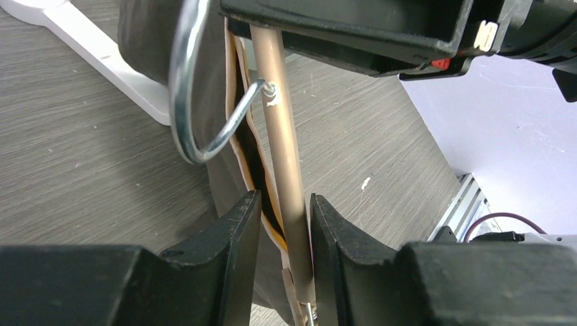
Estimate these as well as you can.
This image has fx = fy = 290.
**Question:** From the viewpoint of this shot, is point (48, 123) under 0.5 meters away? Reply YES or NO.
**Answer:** YES.

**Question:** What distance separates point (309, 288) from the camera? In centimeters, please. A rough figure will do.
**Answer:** 13 centimeters.

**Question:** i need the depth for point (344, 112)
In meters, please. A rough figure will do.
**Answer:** 0.52 meters.

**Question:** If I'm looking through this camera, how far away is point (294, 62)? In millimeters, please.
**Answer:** 484 millimeters.

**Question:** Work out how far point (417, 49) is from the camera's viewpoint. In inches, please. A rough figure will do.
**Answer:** 4 inches.

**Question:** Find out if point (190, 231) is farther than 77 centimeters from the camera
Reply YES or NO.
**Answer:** NO.

